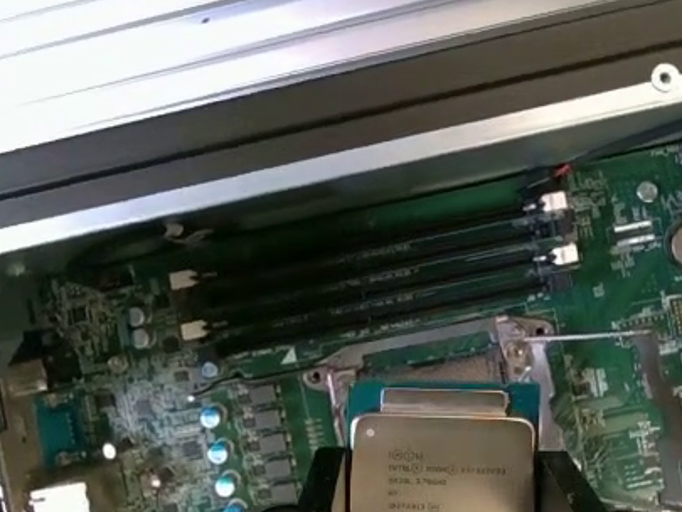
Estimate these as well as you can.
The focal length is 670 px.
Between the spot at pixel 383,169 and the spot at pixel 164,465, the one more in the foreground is the spot at pixel 383,169.
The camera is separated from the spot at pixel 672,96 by 114 millimetres.
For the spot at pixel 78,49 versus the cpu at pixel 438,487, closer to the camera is the cpu at pixel 438,487.
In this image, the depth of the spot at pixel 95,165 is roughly 128 millimetres.
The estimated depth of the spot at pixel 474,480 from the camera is 134 millimetres.
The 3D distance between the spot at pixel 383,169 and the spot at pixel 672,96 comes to 53 millimetres.
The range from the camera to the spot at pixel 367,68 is 119 millimetres.
